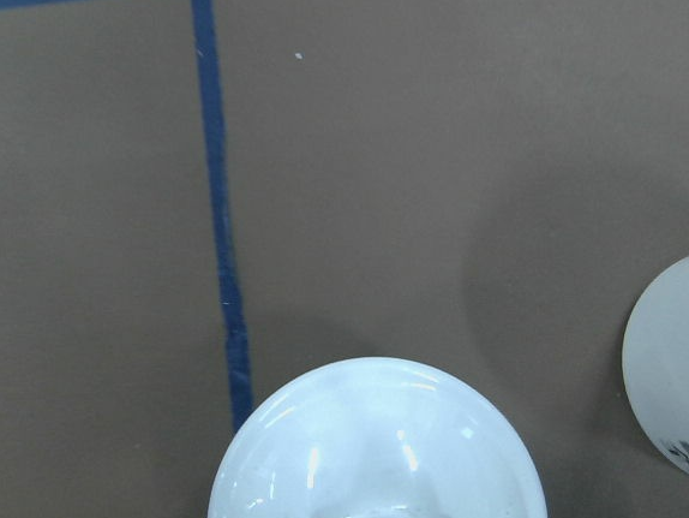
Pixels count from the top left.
1. Range to point (30, 291), in m?
0.235 m
2. Compute the depth of point (580, 77) in camera coordinates. Use m.
0.249 m
3. In this picture, how far from the camera is point (78, 263), in m?
0.237 m
4. How much distance separates the camera from point (204, 516), in m?
0.227 m
5. Give me the depth of point (604, 4). Use m.
0.253 m
6. What's the camera depth reading for point (120, 451), in m?
0.230 m
7. Looking at this photo, what's the depth of point (287, 240), in m?
0.239 m
